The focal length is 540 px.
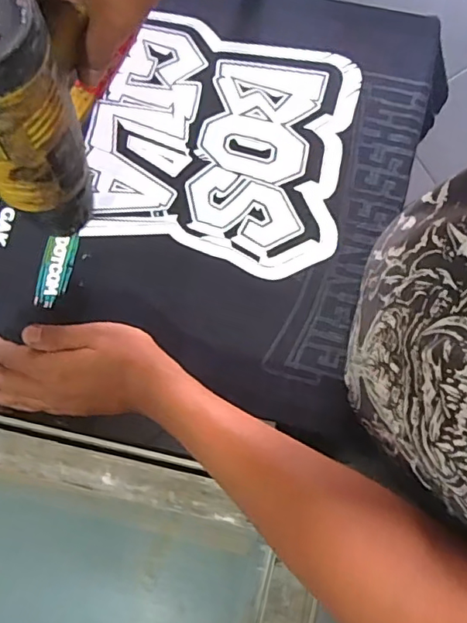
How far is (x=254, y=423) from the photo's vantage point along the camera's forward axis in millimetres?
402

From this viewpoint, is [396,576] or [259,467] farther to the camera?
[259,467]

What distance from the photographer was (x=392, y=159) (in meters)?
0.475

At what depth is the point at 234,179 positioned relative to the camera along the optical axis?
0.489 meters

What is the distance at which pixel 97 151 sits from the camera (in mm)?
503

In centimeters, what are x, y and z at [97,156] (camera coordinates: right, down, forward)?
(-12.7, -14.9, 50.1)

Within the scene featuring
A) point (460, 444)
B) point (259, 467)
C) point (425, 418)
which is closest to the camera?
point (460, 444)

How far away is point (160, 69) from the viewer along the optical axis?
50.5 centimetres

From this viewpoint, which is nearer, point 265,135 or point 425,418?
point 425,418

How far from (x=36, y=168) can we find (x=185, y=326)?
0.210m

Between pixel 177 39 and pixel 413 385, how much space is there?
39.3cm

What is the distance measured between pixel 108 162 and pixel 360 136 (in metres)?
0.237

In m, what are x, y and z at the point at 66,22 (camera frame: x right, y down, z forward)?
(-0.093, -0.163, 0.292)

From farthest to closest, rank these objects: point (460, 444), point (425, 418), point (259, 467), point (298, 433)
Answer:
point (298, 433), point (259, 467), point (425, 418), point (460, 444)

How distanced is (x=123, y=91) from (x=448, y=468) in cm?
42.9

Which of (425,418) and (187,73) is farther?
(187,73)

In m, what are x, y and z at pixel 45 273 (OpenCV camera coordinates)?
(-0.172, -0.037, 0.497)

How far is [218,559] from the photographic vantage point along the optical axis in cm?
45.4

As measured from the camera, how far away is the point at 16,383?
1.409ft

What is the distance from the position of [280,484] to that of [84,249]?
27.9cm

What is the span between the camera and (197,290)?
0.487 metres

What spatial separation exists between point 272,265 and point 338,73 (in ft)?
0.637

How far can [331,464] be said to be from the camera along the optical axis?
35.5cm
